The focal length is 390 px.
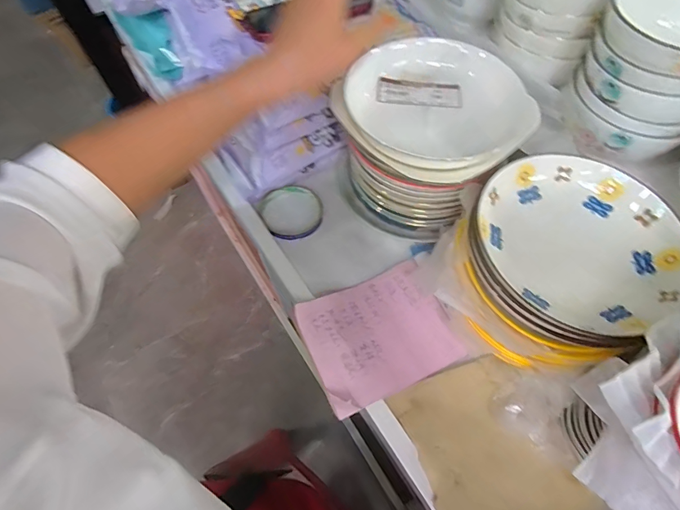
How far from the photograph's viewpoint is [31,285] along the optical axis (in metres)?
0.241

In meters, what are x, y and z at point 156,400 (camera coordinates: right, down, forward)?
(-0.487, 0.386, 1.040)

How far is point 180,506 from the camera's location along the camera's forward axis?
257 mm

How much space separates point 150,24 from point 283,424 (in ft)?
2.989

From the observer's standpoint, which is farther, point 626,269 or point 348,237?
point 348,237

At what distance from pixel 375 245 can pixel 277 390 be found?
2.342 ft

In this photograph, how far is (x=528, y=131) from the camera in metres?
0.406

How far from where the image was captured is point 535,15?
0.424 metres

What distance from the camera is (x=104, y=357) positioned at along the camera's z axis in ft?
3.532

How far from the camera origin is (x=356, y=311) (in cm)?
44.8

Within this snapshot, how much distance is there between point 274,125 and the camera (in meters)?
0.461

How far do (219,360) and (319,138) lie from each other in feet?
2.597

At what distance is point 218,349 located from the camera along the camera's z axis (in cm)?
111.1

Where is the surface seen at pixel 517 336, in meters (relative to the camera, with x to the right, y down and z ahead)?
(0.157, 0.072, 0.348)

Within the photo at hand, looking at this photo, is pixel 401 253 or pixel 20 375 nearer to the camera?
pixel 20 375

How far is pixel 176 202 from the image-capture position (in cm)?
130.7

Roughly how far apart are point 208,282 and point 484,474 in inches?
40.49

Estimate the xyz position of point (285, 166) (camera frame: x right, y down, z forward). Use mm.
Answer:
(-70, -115, 509)

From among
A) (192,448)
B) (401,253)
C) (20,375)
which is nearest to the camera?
(20,375)

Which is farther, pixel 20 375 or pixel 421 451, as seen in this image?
pixel 421 451

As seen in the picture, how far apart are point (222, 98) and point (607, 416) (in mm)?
374

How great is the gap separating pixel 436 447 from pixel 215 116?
0.363 metres

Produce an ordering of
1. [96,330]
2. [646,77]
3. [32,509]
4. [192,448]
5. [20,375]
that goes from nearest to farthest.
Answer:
[32,509] → [20,375] → [646,77] → [192,448] → [96,330]
